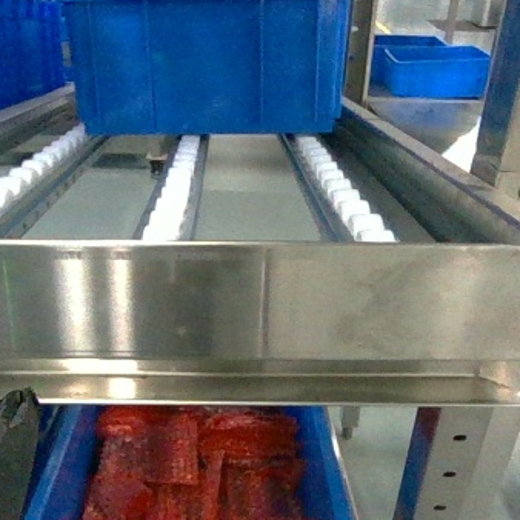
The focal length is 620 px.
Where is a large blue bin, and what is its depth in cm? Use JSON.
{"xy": [206, 2], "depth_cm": 70.7}
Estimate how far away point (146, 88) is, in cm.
75.1
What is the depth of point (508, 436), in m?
0.61
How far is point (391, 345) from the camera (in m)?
0.33
